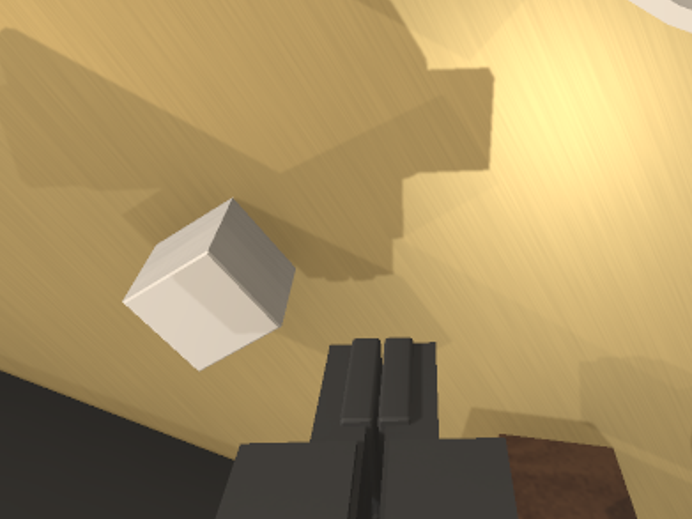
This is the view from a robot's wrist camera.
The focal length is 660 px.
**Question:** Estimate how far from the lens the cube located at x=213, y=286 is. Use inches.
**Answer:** 5.9 inches

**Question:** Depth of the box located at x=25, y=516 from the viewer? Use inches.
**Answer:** 6.9 inches

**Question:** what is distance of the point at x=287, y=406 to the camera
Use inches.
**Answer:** 8.0 inches

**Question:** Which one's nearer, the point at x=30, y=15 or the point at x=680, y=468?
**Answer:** The point at x=30, y=15

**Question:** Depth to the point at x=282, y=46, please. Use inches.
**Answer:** 5.7 inches

